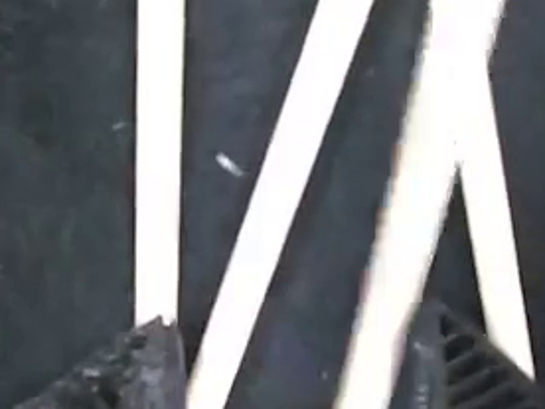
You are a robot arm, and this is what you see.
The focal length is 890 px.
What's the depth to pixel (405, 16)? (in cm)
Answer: I'd estimate 11.9 cm.
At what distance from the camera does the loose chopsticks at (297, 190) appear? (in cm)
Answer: The depth is 12.4 cm.
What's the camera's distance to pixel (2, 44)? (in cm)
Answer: Its depth is about 11.6 cm.
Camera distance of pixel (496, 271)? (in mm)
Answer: Pixel (496, 271) sits about 130 mm away.
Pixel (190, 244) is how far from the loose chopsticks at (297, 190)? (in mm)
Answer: Estimated: 17 mm.
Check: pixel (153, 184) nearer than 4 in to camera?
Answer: No
